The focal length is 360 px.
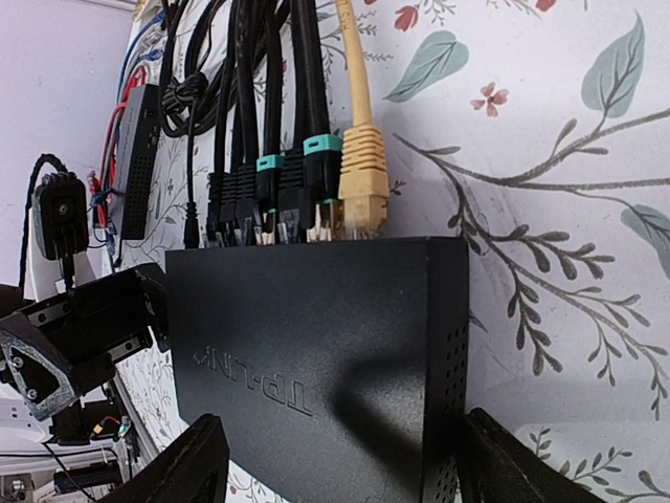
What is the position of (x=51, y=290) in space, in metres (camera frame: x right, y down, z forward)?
(-0.203, 0.029, 0.197)

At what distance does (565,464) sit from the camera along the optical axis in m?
0.072

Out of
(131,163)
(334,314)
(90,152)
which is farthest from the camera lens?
(90,152)

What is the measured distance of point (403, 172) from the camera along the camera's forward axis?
0.373ft

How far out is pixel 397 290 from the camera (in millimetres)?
81

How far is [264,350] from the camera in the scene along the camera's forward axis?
116 millimetres

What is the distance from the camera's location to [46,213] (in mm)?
167

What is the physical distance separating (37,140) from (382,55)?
71.2 cm

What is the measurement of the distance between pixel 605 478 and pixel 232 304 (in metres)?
0.135

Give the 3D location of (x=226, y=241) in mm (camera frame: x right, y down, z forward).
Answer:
(-43, -3, 136)

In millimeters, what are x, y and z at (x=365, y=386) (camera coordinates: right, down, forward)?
(7, 35, 87)

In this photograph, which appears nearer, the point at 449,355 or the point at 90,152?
the point at 449,355

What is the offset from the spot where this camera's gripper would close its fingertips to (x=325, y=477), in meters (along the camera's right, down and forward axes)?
(-0.005, 0.021, 0.006)

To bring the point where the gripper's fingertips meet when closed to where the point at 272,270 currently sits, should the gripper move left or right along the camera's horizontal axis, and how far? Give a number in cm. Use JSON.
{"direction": "left", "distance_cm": 2.1}

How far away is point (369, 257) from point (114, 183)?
406 millimetres

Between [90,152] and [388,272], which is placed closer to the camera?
[388,272]

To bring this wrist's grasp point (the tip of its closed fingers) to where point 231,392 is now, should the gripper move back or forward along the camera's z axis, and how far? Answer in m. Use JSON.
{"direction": "forward", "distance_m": 0.042}

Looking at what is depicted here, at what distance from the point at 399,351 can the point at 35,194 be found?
22.2 centimetres

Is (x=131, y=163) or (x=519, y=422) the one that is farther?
(x=131, y=163)

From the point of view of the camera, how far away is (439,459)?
3.25 inches

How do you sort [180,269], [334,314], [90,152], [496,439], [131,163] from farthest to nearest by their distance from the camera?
[90,152]
[131,163]
[180,269]
[334,314]
[496,439]

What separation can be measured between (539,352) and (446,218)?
0.155 feet

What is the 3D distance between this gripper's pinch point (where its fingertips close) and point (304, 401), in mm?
16

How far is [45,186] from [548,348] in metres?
0.254

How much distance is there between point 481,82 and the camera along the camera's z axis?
0.093 m

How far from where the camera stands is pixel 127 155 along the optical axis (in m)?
0.319

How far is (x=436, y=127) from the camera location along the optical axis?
0.344 ft
